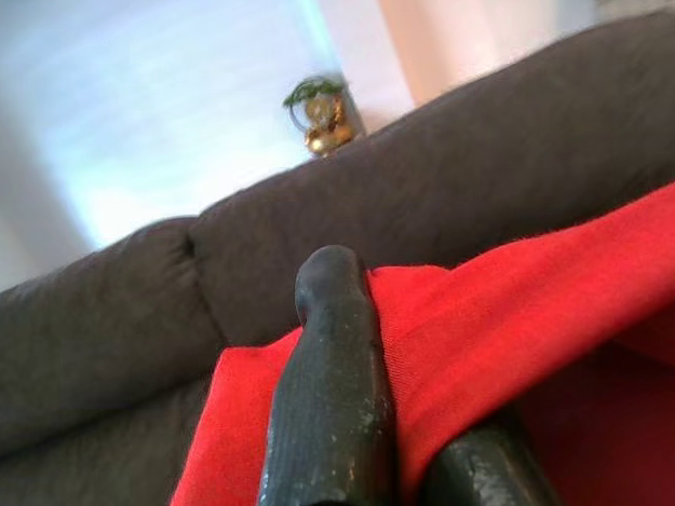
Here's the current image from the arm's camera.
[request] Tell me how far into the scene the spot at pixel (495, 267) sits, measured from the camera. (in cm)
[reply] 6.6 cm
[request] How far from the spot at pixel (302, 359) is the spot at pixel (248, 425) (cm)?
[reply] 2.7 cm
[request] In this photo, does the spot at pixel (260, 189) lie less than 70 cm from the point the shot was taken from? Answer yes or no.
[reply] Yes
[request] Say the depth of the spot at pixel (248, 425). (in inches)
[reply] 3.0 in
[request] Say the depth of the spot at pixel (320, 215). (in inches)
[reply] 21.4 in
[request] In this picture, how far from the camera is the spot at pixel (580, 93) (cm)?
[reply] 51.5 cm
